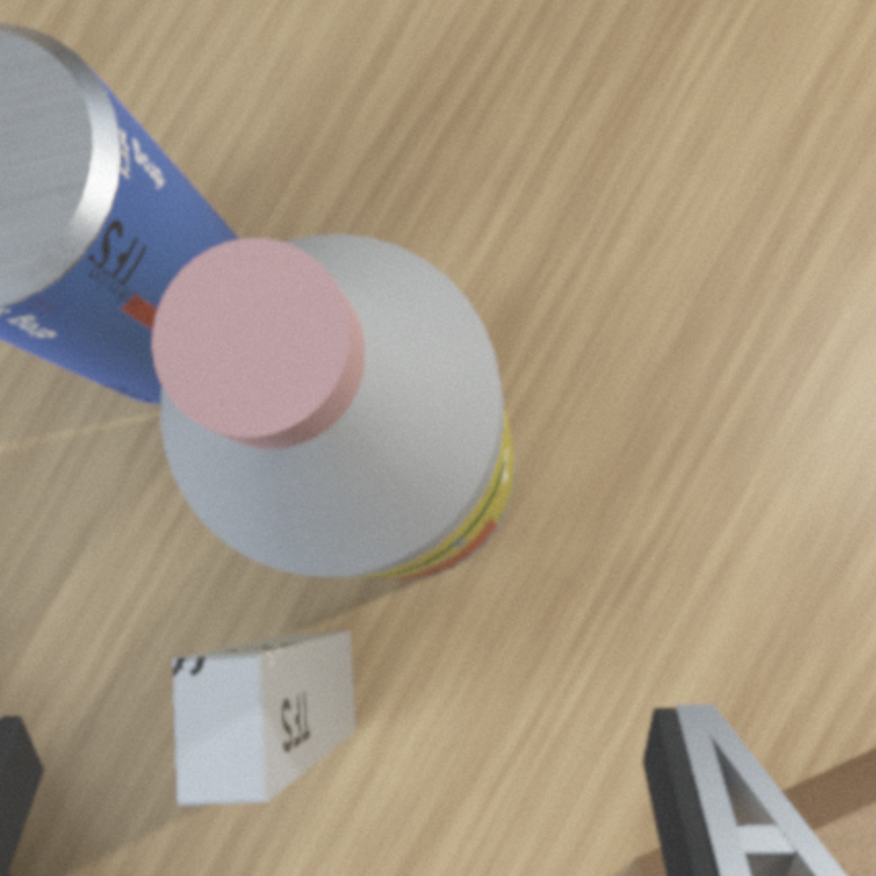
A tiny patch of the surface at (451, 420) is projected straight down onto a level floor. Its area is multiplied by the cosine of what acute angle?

58°

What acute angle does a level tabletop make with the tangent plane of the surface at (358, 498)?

58°

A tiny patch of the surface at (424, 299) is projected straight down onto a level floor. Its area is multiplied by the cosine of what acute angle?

58°

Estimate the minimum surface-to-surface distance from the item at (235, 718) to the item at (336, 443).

2 centimetres

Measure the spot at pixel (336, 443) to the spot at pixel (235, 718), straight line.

8 centimetres

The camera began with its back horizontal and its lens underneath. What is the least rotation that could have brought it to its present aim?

10°

